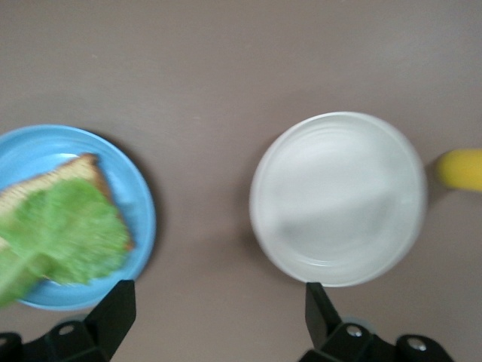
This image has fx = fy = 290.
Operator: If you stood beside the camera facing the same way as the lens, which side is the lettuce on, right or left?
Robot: left
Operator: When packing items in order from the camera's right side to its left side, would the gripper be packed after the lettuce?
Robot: no
